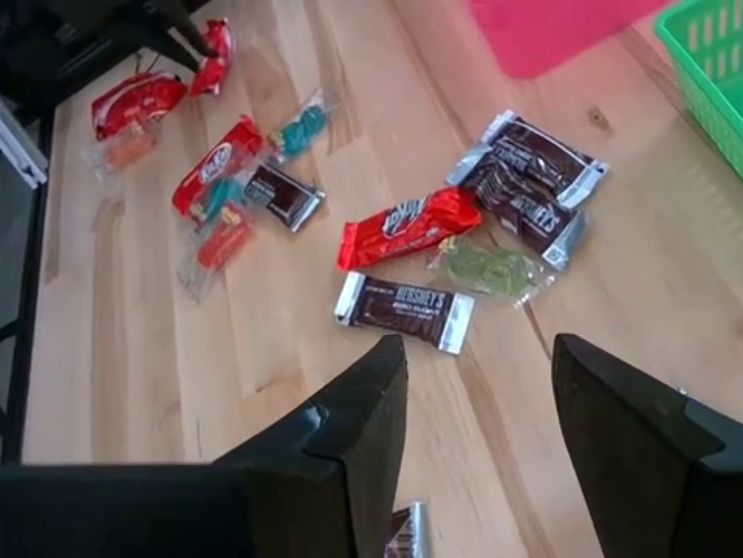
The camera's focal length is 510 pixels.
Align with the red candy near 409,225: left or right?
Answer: Left
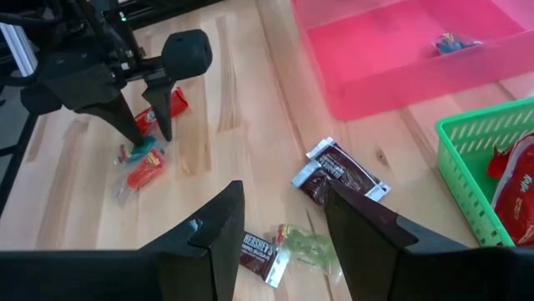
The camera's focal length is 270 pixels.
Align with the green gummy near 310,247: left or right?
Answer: Right
